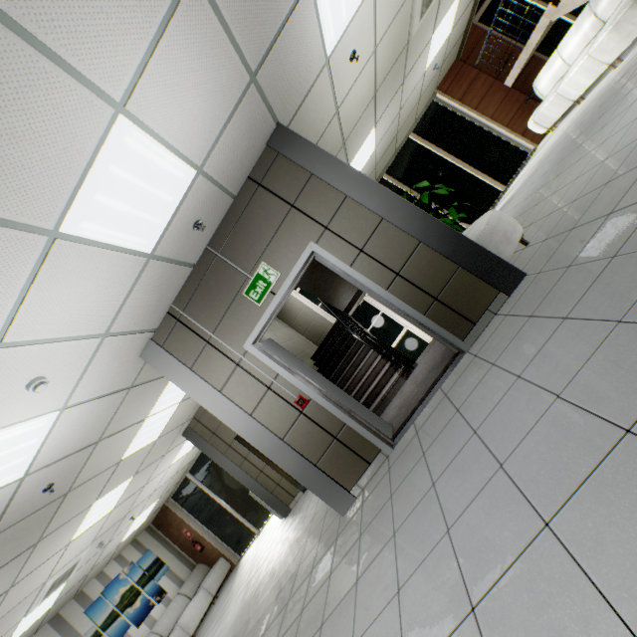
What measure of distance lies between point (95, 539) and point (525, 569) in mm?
9230

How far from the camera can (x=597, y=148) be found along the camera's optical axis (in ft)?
12.7

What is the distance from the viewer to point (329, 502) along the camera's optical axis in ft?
12.6

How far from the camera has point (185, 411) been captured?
7.25 meters

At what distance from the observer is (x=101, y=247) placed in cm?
273

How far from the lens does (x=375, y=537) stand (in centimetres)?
268

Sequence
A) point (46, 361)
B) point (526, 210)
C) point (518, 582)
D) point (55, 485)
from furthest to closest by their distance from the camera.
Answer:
point (526, 210)
point (55, 485)
point (46, 361)
point (518, 582)

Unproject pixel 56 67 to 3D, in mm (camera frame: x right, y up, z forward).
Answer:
(-1454, 1393, 1766)

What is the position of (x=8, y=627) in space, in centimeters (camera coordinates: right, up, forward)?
(-577, -575, 593)

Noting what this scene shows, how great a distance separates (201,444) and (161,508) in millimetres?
5608

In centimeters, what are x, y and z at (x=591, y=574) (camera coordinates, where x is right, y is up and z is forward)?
(91, -86, 106)

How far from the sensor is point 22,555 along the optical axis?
475 cm

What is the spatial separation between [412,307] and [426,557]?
2.35 meters

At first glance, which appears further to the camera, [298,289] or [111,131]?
[298,289]

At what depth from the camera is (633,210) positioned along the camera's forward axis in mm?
2258

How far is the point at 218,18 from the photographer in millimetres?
2408

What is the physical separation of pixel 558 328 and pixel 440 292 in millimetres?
1462

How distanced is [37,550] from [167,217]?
588cm

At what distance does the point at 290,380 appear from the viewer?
12.7ft

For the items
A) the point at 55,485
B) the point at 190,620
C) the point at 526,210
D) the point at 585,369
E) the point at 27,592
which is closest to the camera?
the point at 585,369

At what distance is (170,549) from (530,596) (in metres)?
13.5

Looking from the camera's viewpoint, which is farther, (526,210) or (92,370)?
(526,210)

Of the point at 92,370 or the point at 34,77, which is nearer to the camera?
the point at 34,77
